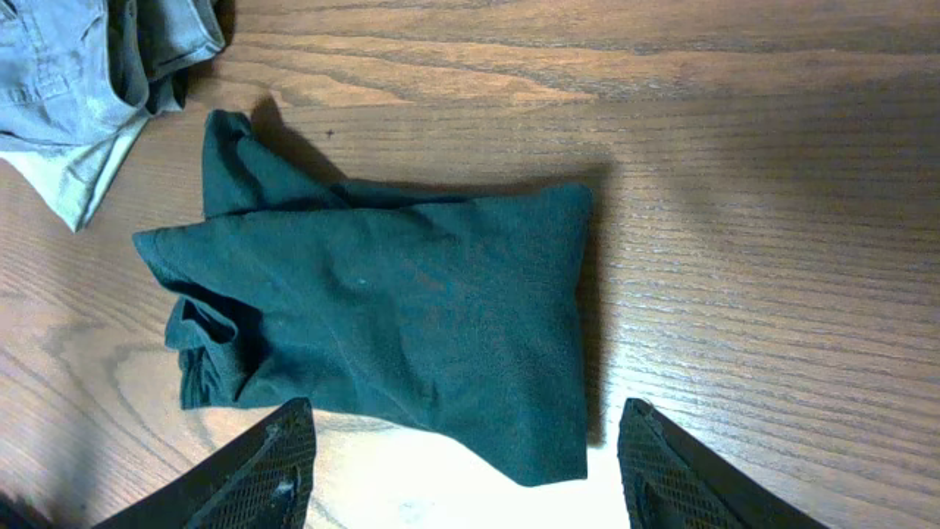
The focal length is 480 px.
**Question:** Is the grey garment located at x=96, y=53 within 20 centimeters of the gripper's fingertips, taking the shortest straight path?
[A] No [B] Yes
**Answer:** [A]

**Question:** Using the black garment located at x=376, y=299 as the anchor, which vertical direction in the image is the grey garment located at x=96, y=53? Select up or down.
[A] down [B] up
**Answer:** [B]

**Question:** right or left: where does the black garment located at x=376, y=299 have to go to get to the grey garment located at x=96, y=53?
[A] left [B] right
**Answer:** [A]

